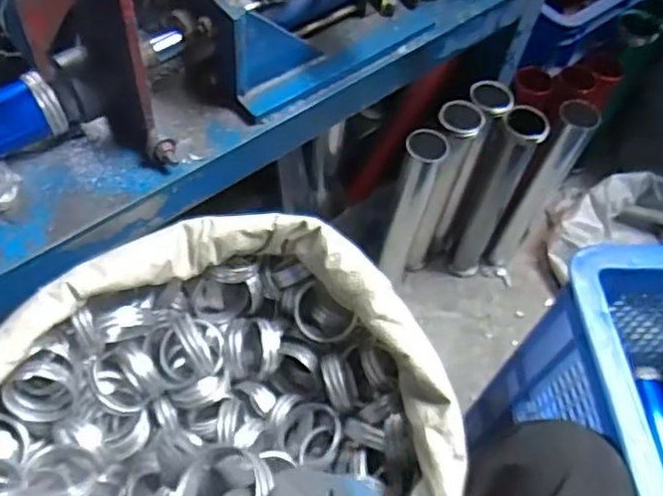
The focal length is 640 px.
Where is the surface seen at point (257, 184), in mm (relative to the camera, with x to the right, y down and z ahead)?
(-117, -100, 994)

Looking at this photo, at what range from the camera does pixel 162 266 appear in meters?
0.527

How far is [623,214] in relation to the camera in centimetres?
115.4

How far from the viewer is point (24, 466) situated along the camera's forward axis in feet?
1.671

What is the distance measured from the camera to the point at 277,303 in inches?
24.22

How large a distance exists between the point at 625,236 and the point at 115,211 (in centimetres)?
90.6

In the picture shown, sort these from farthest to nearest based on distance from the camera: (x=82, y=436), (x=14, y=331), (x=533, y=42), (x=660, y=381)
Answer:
(x=533, y=42), (x=660, y=381), (x=82, y=436), (x=14, y=331)

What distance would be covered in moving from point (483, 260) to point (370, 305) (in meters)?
0.670

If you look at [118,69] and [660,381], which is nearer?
[118,69]

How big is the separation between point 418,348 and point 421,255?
1.960 ft

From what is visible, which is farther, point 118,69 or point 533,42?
point 533,42

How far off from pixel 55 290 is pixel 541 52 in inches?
29.78

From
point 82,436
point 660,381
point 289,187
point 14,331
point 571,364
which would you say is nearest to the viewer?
point 14,331

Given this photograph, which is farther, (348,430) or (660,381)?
(660,381)

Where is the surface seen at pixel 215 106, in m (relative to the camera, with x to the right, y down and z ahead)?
(-0.117, -0.143, 0.632)

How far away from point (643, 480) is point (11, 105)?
56.9cm

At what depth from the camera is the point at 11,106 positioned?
50.7 cm

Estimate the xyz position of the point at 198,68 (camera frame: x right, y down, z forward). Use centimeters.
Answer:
(-13.2, -17.9, 61.9)

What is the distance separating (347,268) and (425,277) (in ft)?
2.005

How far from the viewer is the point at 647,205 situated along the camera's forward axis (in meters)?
1.171

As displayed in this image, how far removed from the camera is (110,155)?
58.3 centimetres

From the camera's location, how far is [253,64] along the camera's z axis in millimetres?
606

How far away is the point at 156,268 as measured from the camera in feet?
1.719
